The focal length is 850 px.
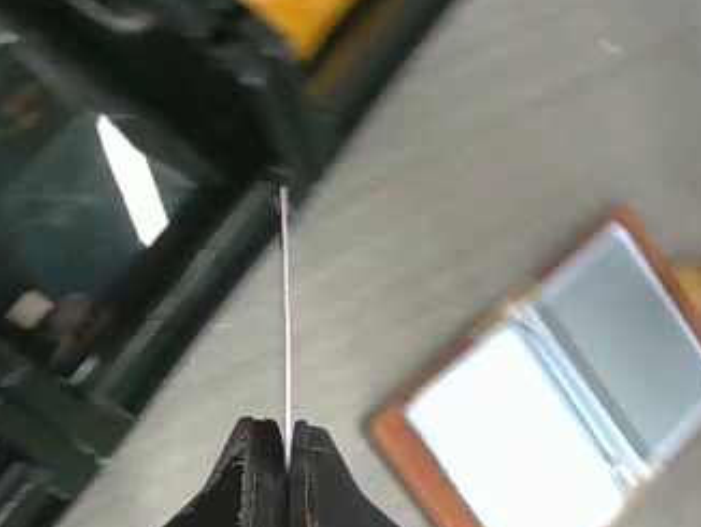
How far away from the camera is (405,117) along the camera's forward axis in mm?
356

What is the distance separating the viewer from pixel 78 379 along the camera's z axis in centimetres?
25.6

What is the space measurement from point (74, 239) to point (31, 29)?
2.95 inches

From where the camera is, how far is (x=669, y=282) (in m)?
0.38

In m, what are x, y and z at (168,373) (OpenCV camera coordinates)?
(-0.060, 0.036, 0.275)

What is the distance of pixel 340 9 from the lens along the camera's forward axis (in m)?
0.34

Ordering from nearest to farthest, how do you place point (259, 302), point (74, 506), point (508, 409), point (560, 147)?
1. point (74, 506)
2. point (259, 302)
3. point (508, 409)
4. point (560, 147)

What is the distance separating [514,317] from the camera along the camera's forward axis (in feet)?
1.17

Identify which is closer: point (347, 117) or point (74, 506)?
point (74, 506)

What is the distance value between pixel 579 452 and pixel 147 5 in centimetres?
24.2

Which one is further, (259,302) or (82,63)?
(259,302)

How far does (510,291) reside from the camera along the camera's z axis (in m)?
0.36

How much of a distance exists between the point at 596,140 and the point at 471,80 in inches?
2.57

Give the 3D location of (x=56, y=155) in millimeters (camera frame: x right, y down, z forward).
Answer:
(-102, -37, 290)

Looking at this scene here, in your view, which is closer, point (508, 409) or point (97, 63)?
point (97, 63)

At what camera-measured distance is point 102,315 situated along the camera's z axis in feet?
0.95

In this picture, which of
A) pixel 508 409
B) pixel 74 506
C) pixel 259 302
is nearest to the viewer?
pixel 74 506

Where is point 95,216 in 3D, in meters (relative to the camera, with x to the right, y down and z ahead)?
(-0.089, -0.016, 0.293)

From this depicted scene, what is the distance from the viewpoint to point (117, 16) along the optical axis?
26.3cm

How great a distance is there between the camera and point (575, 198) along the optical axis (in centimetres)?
38.0

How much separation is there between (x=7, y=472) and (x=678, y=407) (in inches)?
10.95

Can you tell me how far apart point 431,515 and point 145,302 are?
0.473 ft

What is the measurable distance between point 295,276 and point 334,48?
87 millimetres
